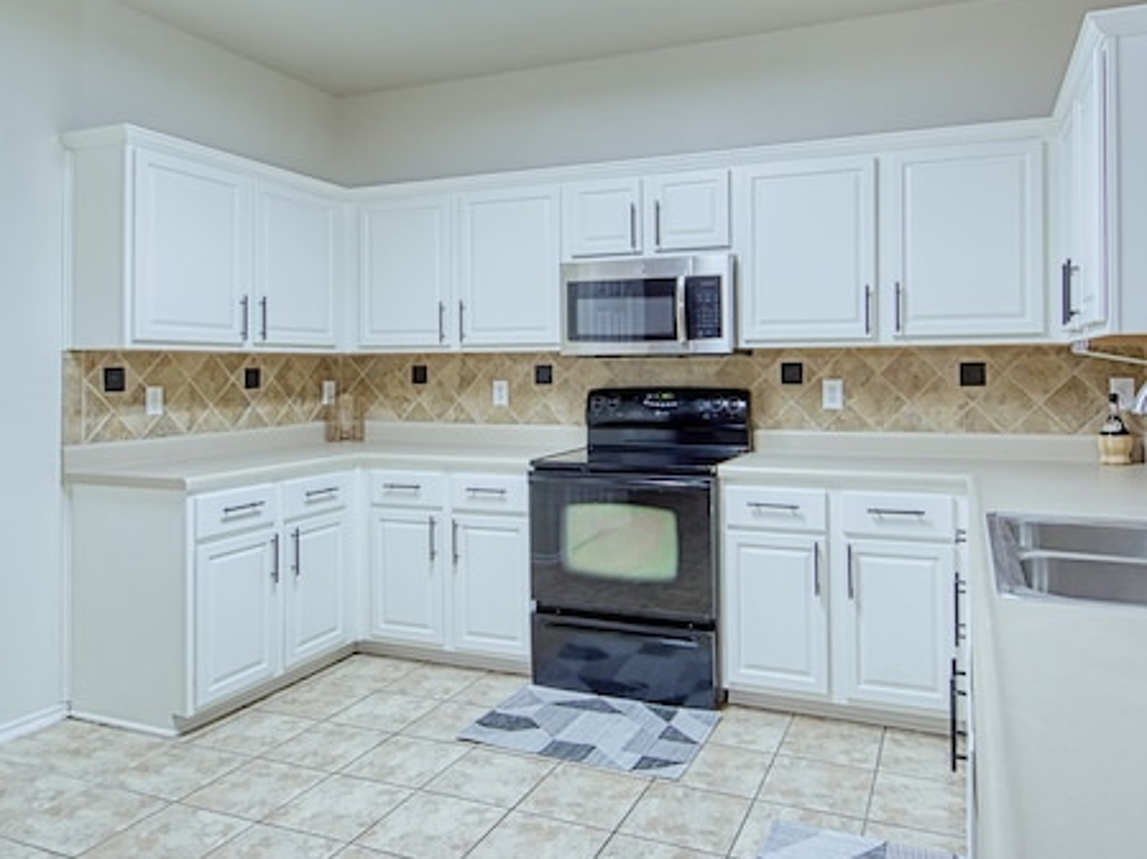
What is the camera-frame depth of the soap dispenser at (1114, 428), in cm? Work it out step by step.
Opposite edges: (1114, 392), (1114, 465)
True size parallel to the image plane ≈ 25.7 cm
Apparent size = 465 − 392 = 73 px
Focal length ≈ 860 px
Distance from the camera = focal length × true size ÷ apparent size = 860 × 25.7 ÷ 73 = 302.8 cm
